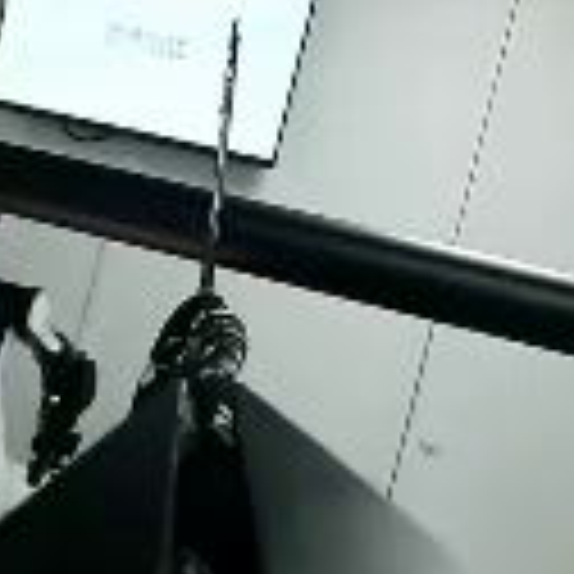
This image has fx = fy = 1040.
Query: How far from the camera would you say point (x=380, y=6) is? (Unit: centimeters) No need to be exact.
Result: About 249 centimeters.
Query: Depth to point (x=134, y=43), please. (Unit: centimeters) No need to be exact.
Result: Maybe 251 centimeters.
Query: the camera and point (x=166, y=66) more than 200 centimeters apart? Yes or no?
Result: Yes.
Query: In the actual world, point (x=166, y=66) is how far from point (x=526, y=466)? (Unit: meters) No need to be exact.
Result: My estimate is 1.27 meters.
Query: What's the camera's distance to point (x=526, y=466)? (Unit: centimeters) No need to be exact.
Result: About 252 centimeters from the camera.
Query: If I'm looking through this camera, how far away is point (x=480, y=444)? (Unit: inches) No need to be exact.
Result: 100 inches.
